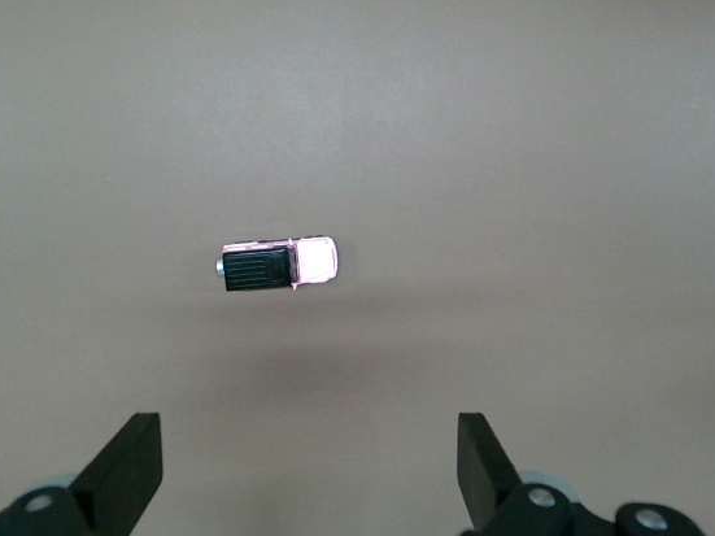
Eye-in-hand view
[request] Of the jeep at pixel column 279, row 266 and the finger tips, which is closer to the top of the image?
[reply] the jeep at pixel column 279, row 266
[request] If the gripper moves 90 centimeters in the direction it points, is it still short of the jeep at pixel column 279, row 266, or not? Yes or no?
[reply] no
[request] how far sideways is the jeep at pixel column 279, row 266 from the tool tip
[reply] 5.8 centimeters to the left
